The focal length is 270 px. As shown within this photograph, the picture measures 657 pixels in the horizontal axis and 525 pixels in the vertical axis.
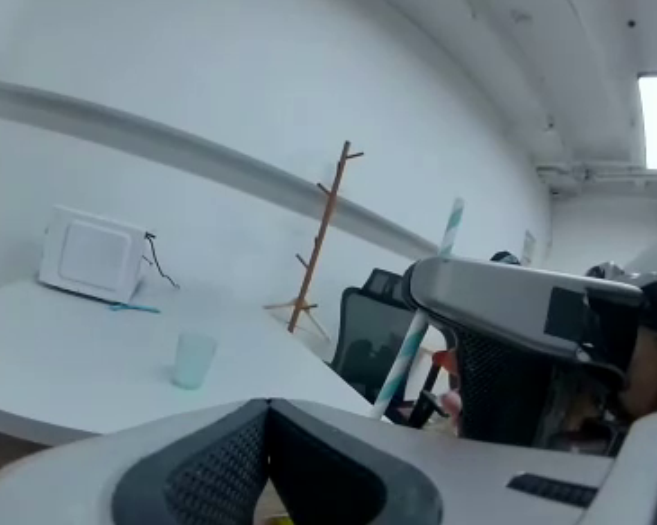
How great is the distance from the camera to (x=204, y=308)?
101.2cm

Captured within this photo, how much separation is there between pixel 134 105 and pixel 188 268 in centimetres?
86.1

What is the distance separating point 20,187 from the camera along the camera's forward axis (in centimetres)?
77.0

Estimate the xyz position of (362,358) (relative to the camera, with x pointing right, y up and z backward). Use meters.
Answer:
(0.198, -0.524, -1.465)

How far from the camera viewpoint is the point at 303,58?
135.0cm

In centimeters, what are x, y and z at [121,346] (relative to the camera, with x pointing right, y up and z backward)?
(-45.1, -19.1, -47.4)

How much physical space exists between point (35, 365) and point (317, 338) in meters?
1.508

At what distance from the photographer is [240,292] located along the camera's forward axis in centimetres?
146.2

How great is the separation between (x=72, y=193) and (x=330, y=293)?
1583 millimetres

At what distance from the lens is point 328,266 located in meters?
1.731

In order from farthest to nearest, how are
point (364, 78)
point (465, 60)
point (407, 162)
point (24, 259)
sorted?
point (465, 60)
point (407, 162)
point (364, 78)
point (24, 259)

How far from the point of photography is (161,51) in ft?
3.086

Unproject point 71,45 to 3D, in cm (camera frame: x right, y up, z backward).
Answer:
(-111.6, 105.0, -69.3)

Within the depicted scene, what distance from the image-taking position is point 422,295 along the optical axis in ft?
0.404

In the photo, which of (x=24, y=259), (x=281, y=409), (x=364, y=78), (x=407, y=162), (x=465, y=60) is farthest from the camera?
(x=465, y=60)

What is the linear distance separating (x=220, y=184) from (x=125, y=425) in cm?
128.1

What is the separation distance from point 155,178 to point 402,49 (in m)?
1.941

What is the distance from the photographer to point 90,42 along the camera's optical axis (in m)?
0.743

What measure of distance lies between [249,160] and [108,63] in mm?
856

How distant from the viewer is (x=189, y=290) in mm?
1214

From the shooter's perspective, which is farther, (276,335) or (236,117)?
(236,117)

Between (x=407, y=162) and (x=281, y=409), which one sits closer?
(x=281, y=409)

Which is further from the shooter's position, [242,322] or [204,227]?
[204,227]
